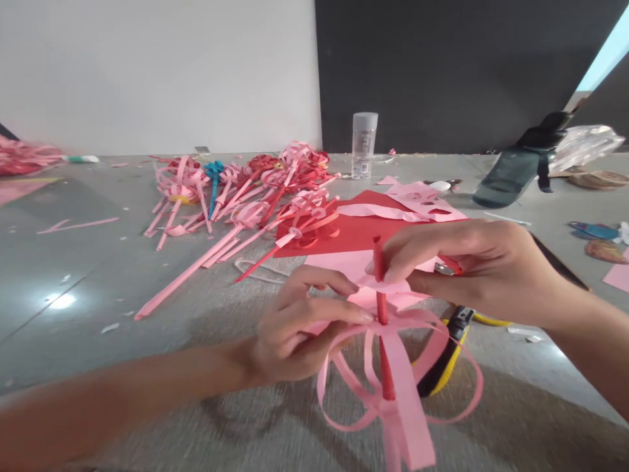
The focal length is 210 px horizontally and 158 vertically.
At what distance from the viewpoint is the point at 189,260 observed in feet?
1.352

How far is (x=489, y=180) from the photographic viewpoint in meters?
0.399

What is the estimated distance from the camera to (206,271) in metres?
0.378

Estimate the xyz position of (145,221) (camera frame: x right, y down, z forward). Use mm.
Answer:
(-389, -45, 529)

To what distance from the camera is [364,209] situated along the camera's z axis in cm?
46.7

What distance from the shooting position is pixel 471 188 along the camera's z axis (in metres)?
0.501

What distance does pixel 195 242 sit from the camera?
1.482ft

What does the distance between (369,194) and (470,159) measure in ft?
1.453

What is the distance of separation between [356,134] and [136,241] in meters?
0.592

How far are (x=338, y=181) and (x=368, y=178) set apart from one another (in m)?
0.091

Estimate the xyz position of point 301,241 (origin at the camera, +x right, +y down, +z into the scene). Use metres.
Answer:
(-0.022, 0.014, 0.403)

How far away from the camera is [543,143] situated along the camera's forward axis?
316 mm

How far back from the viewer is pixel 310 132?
2.427 feet

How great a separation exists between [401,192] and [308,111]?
0.523 meters

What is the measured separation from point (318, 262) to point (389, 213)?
221mm

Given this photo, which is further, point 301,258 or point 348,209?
point 348,209

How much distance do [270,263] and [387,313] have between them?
0.866ft

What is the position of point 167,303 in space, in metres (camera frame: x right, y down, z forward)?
(-0.219, 0.134, 0.337)

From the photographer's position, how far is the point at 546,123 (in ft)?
0.967
